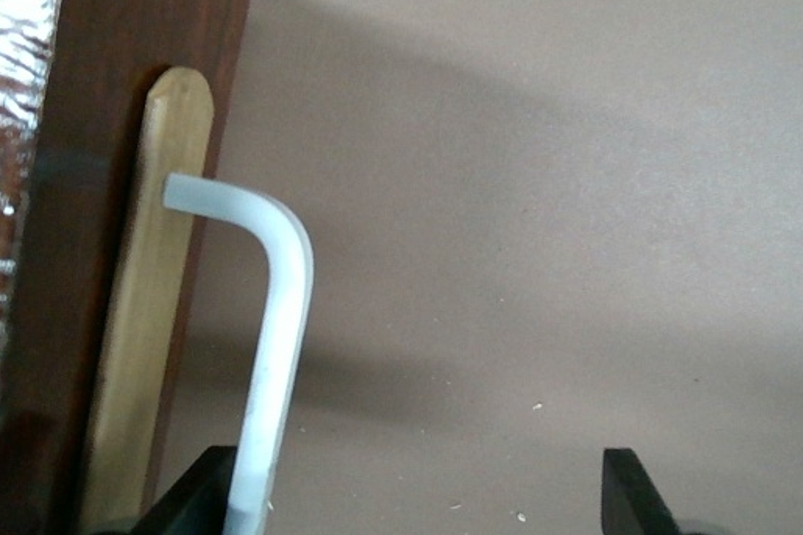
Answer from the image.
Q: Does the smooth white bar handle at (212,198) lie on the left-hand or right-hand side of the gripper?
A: left
